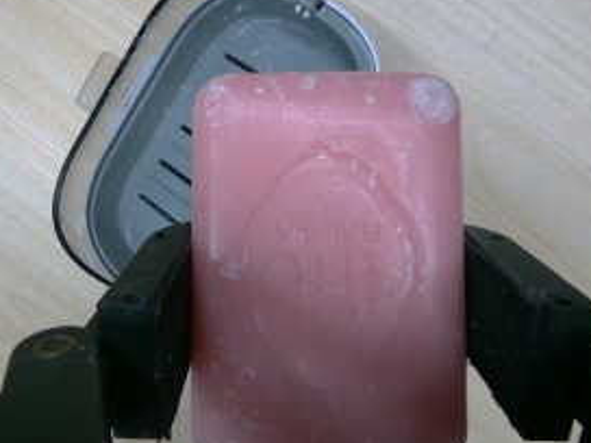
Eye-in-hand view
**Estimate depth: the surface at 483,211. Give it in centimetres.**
21.4

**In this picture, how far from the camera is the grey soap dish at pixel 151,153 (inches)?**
7.6

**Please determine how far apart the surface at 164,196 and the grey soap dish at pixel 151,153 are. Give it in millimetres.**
19

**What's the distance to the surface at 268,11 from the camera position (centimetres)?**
18.0

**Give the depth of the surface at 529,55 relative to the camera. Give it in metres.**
0.208

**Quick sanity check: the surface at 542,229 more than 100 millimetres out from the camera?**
Yes

